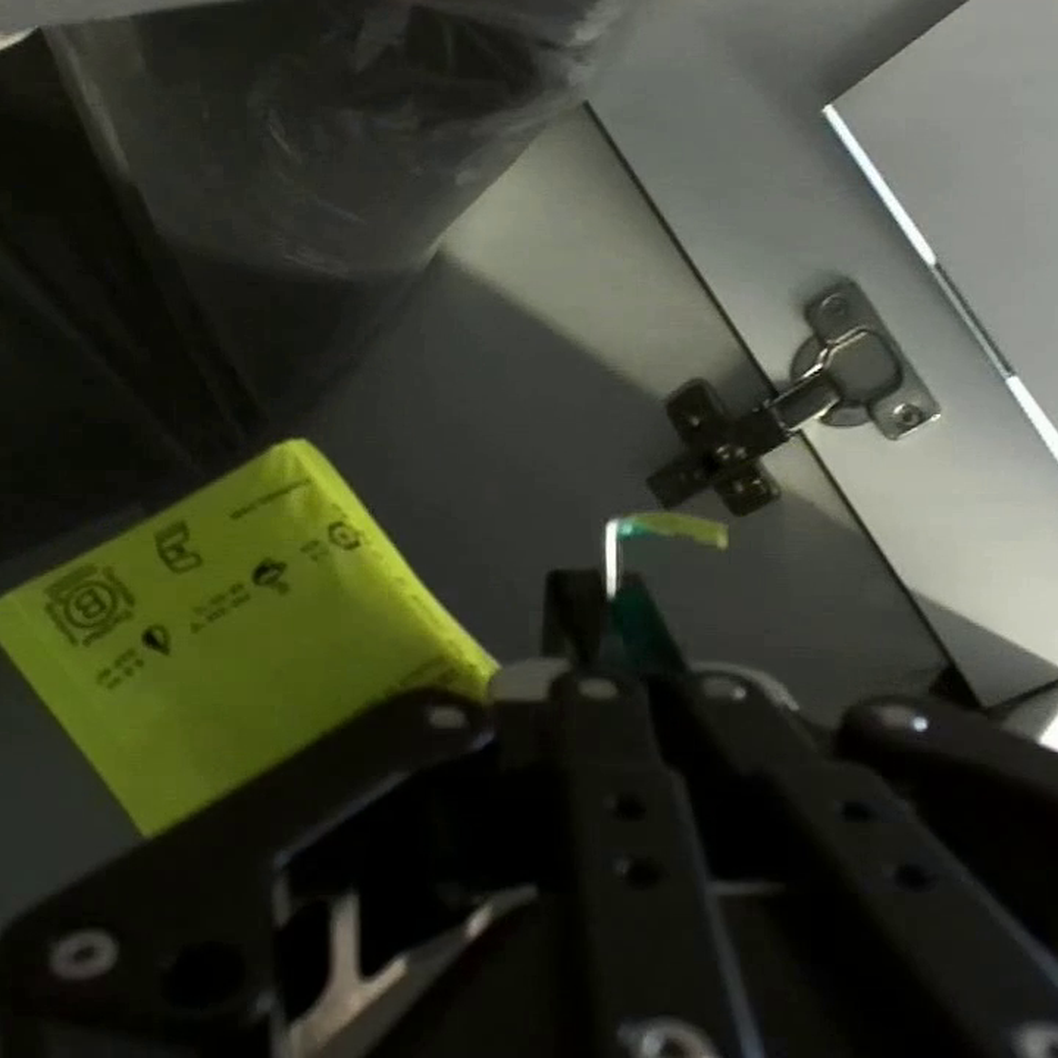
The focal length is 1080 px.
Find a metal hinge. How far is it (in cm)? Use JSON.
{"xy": [854, 387], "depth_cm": 37.3}
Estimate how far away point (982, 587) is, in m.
0.371
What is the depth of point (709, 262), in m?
0.386
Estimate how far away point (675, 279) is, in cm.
40.7
